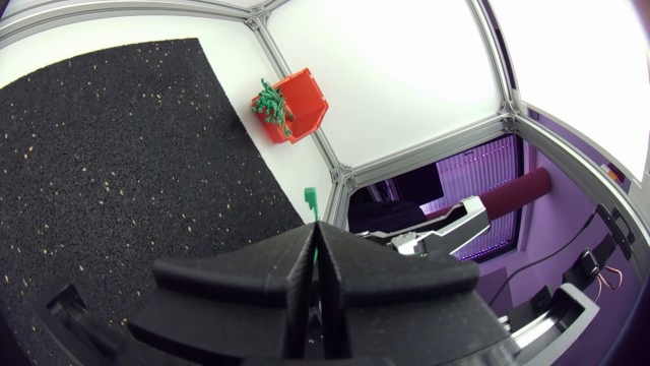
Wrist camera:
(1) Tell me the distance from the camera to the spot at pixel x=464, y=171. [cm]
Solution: 246.8
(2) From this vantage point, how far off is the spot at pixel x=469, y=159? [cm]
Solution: 238.3
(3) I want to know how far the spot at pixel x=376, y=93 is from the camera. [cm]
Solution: 75.3
